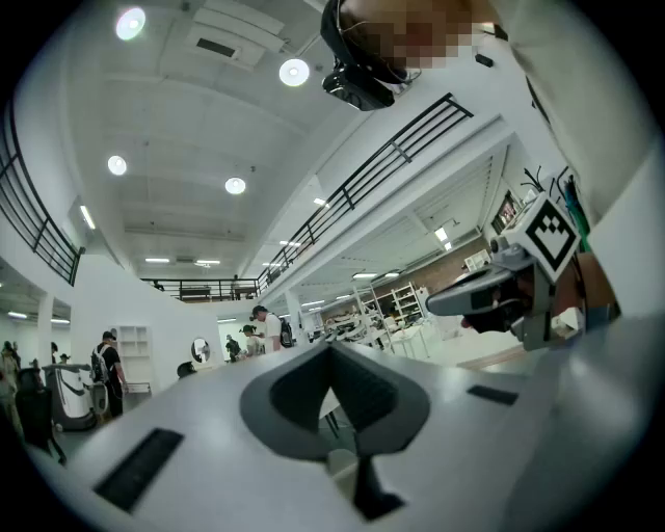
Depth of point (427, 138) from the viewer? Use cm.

195.3 cm

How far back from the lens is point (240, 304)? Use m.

4.955 m

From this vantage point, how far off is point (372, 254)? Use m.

4.326 m

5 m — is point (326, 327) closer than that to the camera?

yes

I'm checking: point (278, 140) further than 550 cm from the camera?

no

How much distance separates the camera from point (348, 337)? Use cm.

285.5 cm

